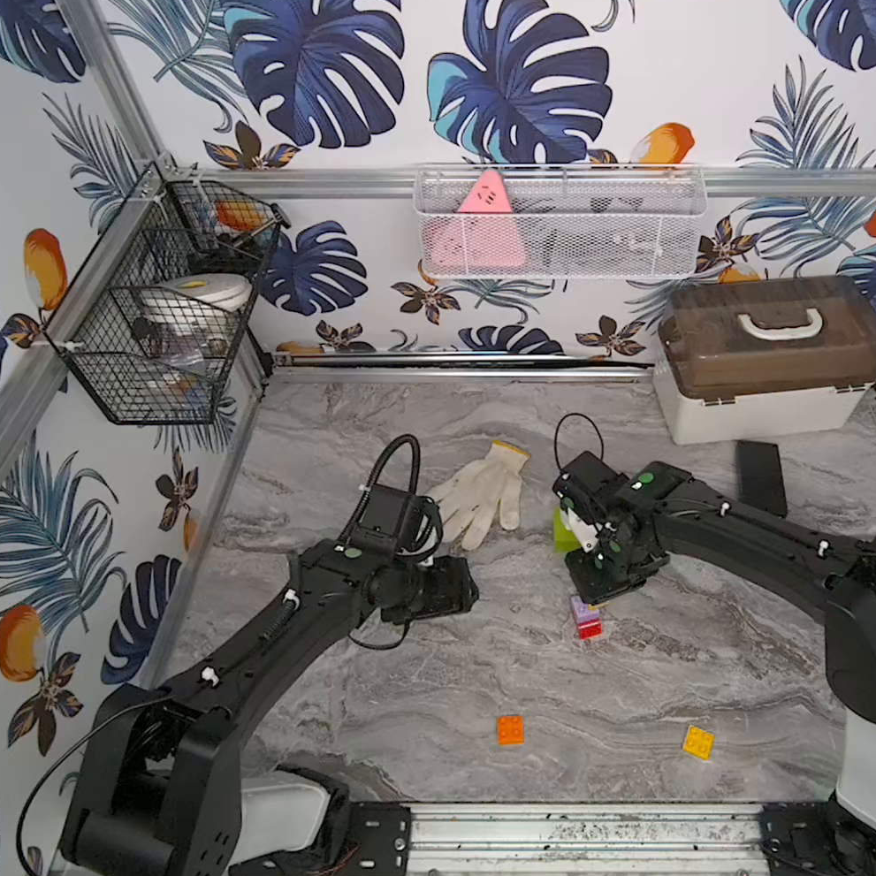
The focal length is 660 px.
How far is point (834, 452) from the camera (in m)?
1.134
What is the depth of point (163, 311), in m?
0.817
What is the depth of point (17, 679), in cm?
70.4
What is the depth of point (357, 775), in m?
0.810
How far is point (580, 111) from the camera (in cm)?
88.4
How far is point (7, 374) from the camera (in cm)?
68.3
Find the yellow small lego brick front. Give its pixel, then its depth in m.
(698, 742), 0.829 m
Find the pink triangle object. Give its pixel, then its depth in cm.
(483, 236), 88.5 cm
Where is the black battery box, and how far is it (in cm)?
(762, 495), 105.1 cm
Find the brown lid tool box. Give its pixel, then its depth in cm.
(772, 354), 99.7 cm
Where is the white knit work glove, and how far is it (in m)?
(466, 504), 1.053 m
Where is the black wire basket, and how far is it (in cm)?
(156, 319), 82.5 cm
